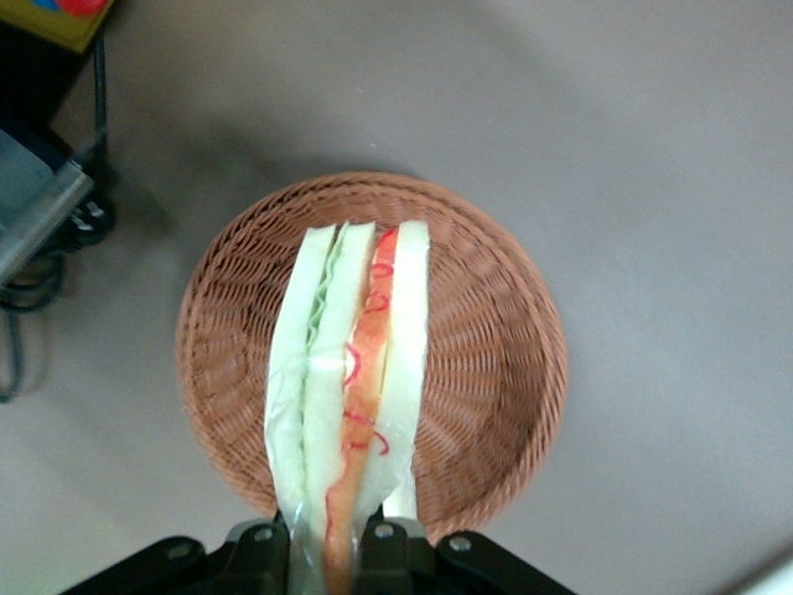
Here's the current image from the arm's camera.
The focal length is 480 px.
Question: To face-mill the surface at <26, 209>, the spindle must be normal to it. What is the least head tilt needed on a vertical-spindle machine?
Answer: 4°

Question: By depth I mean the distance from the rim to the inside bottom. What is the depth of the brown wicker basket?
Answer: 4.3 cm

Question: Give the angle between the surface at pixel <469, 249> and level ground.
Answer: 56°

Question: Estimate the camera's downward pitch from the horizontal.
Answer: 78°

